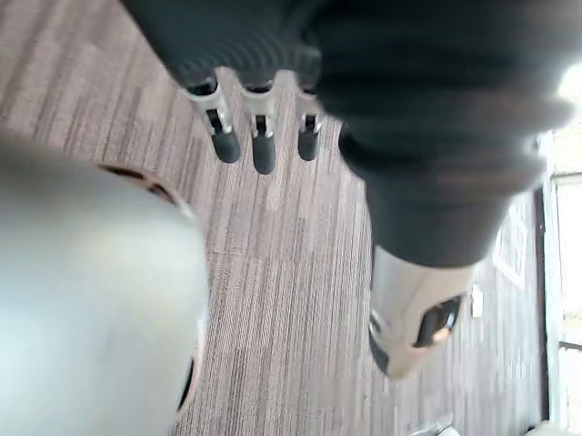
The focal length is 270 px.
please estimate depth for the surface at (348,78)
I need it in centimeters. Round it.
Around 7cm.
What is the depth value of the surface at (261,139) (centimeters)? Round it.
Around 17cm.
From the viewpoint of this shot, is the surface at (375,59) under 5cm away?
No.
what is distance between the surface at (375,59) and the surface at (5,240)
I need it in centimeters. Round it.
Around 13cm.
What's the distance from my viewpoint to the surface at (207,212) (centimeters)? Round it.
Around 62cm.
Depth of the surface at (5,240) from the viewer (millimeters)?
Around 91mm.
